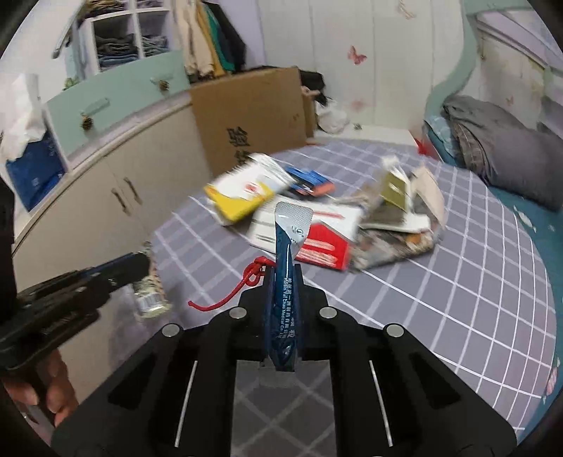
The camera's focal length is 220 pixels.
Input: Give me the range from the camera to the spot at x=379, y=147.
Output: Estimated at 0.374 meters.
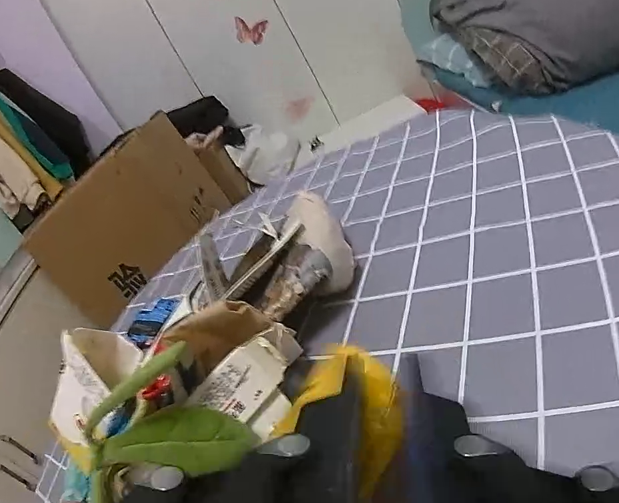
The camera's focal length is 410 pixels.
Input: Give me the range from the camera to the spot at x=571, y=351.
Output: Estimated at 0.137 meters.
